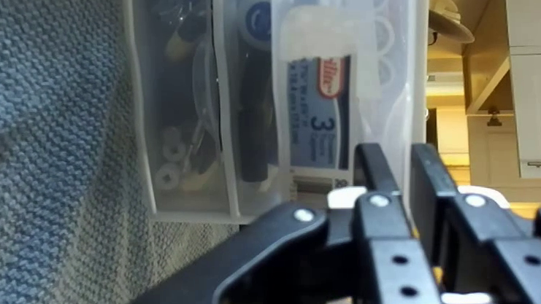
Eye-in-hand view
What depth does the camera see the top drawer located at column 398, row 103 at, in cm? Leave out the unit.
16.6
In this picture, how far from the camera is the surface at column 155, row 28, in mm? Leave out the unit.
302
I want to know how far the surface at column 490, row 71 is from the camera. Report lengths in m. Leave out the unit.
1.880
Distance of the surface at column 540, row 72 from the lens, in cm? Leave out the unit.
159.1
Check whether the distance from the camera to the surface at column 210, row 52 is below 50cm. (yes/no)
yes
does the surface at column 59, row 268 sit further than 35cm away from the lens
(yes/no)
no
